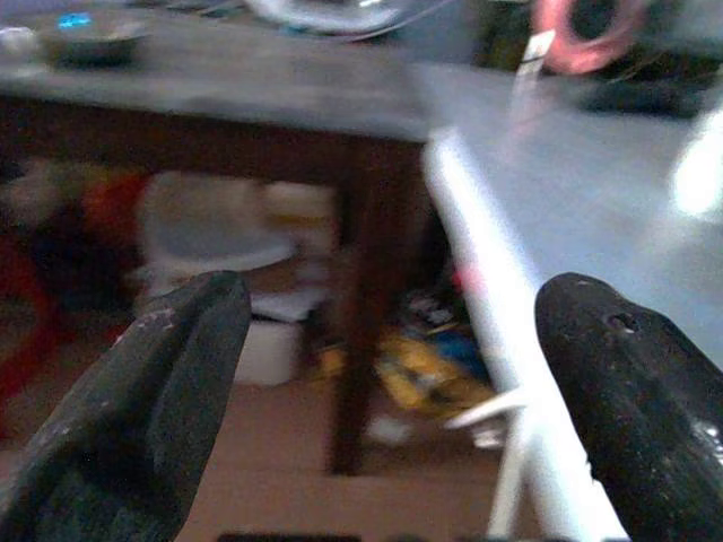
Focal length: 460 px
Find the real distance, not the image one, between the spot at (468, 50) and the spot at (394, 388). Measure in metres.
0.711 metres
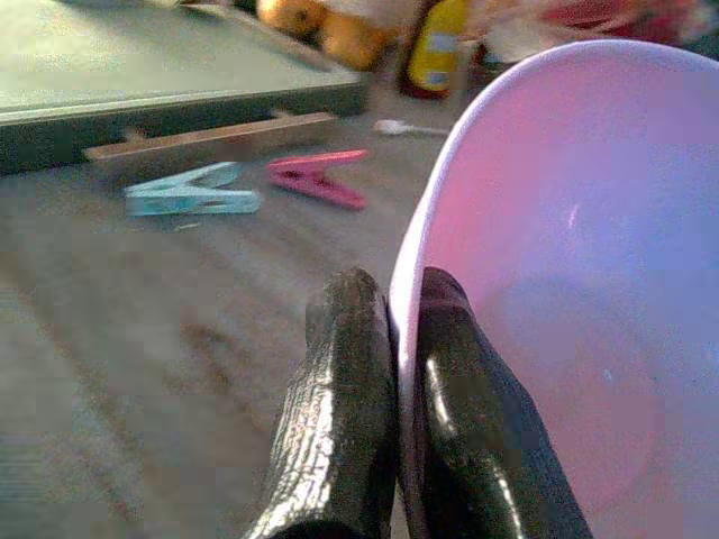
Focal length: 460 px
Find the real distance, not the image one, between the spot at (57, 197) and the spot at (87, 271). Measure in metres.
0.048 metres
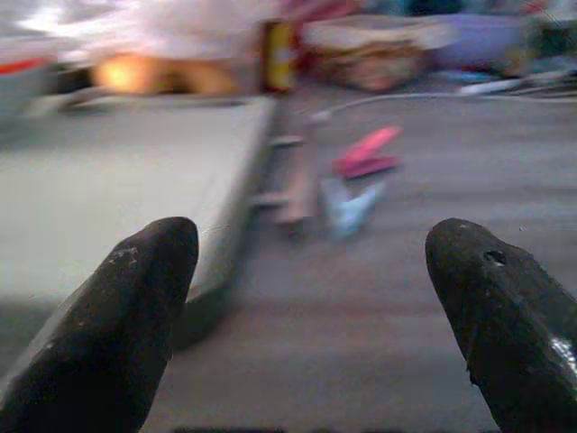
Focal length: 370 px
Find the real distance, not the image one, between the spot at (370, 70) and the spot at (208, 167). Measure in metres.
0.264 metres
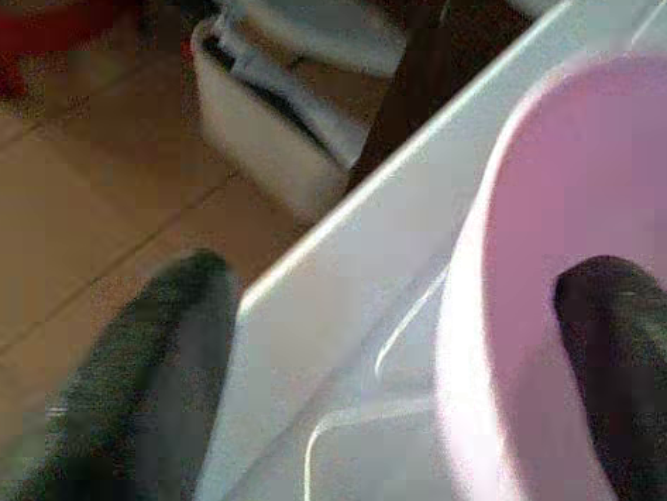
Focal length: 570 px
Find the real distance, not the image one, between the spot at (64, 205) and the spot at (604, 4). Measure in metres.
0.835 metres
